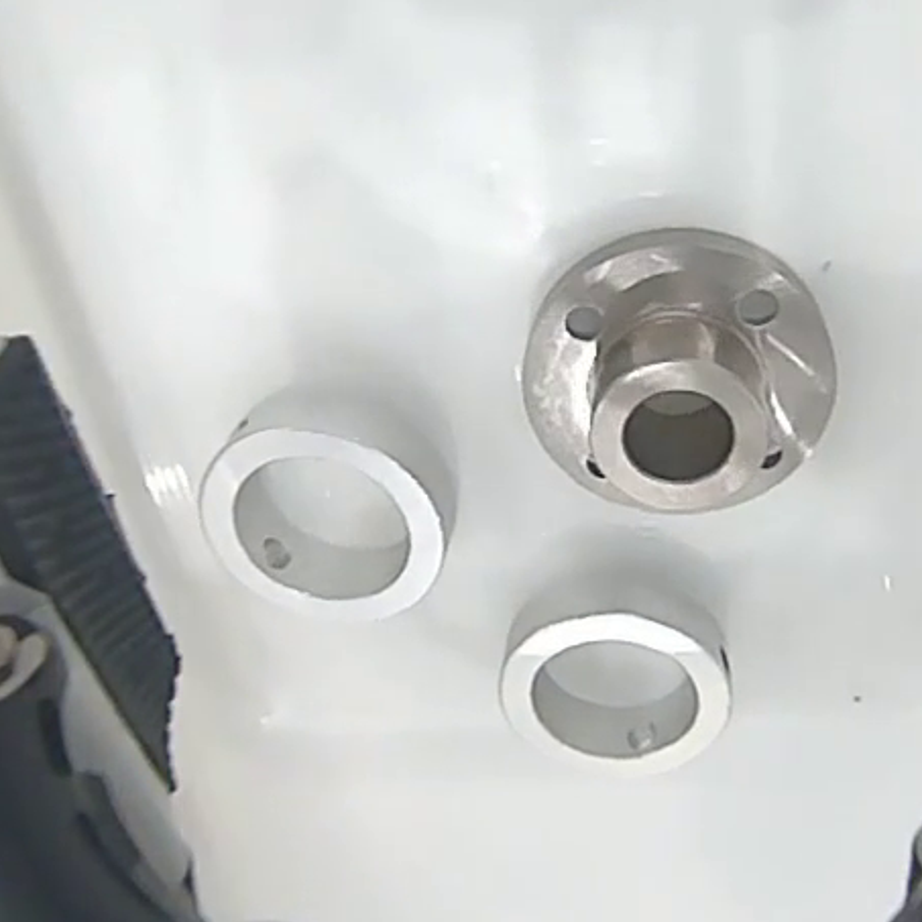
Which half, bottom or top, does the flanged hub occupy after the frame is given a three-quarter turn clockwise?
top
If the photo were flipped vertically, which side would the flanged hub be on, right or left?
right
